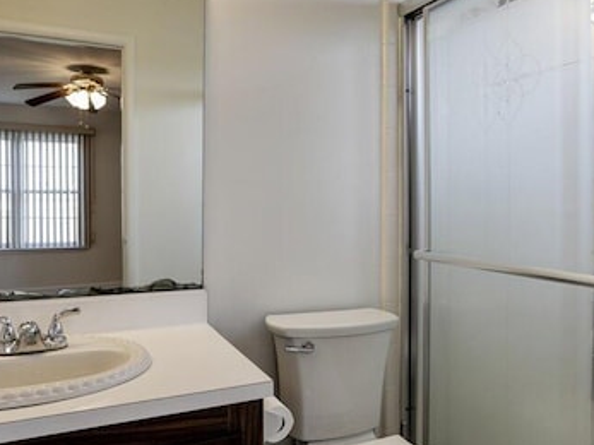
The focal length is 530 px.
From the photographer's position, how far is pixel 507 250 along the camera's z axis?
5.25ft

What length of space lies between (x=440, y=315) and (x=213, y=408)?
1054 millimetres

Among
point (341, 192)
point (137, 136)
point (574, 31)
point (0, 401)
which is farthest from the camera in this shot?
point (341, 192)

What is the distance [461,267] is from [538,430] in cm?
54

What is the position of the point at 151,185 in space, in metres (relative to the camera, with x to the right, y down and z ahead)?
(-0.45, -0.11, 1.66)

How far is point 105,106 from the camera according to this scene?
1.60m

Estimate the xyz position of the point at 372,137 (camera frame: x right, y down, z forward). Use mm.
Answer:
(288, -323, 2008)

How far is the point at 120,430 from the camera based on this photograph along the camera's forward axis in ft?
3.49

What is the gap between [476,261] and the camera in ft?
5.62

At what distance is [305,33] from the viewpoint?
188cm

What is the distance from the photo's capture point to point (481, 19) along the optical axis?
1686 mm

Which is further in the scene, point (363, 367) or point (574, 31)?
point (363, 367)

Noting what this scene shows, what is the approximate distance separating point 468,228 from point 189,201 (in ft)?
3.03

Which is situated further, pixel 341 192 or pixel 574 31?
pixel 341 192

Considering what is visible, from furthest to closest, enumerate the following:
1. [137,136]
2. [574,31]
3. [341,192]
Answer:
[341,192], [137,136], [574,31]

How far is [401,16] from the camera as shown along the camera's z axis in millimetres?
2024

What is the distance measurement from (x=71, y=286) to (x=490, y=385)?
1.33 metres

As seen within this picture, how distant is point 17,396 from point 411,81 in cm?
163

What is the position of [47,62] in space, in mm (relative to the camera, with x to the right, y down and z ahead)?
(-709, -457, 1540)

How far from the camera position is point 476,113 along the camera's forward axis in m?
1.71

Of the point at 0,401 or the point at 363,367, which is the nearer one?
the point at 0,401

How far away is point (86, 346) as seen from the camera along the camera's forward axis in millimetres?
1410

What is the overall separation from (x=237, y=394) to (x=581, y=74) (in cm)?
115
